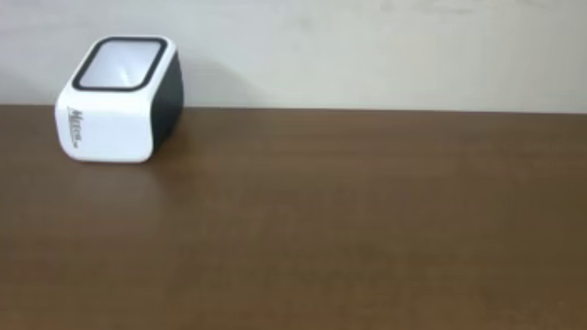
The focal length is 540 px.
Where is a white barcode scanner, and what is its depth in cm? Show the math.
Pixel: (119, 107)
Endpoints: (59, 100), (182, 100)
Size in pixels = 182 - 59 = 123 px
True size: about 11.7 cm
Distance from the camera = focal length * true size / size in pixels = 540 * 11.7 / 123 = 51.4 cm
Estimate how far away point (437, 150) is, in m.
0.544
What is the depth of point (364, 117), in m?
0.613
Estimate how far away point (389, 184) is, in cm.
48.7
